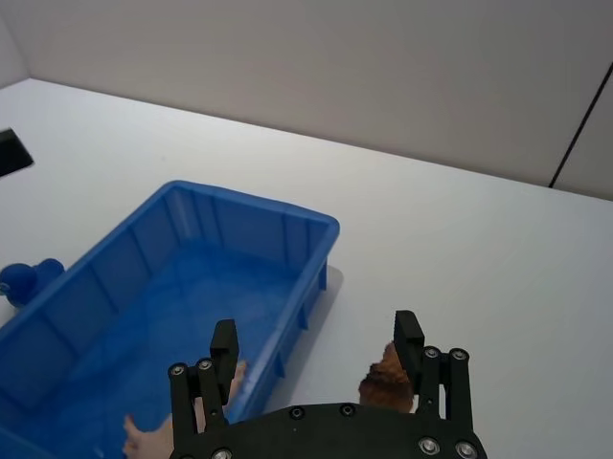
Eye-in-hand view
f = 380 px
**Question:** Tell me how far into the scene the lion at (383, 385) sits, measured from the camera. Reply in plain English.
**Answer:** The depth is 22 cm.

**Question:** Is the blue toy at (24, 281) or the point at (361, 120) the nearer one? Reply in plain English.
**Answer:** The blue toy at (24, 281) is in front.

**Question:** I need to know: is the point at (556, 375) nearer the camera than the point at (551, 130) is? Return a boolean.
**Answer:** True

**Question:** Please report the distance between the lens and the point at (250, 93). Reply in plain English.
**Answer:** It's about 58 cm away.

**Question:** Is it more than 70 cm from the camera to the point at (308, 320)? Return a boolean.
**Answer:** False

